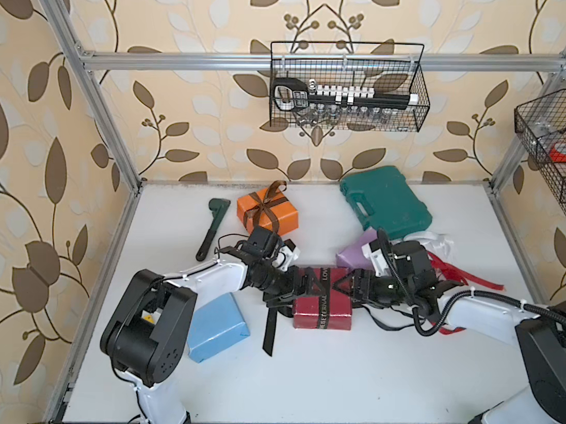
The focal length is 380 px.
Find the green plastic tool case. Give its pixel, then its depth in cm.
(383, 200), 112.3 cm
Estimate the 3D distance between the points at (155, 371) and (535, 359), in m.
0.474
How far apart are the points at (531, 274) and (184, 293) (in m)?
0.984
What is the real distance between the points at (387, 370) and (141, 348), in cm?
58.0
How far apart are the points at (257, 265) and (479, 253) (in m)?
0.670
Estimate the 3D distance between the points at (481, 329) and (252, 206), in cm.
65.7
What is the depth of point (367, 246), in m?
0.868
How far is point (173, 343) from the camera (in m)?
0.494
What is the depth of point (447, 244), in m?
1.063
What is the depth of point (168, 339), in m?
0.484
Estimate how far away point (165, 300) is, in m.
0.535
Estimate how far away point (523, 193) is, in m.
1.141
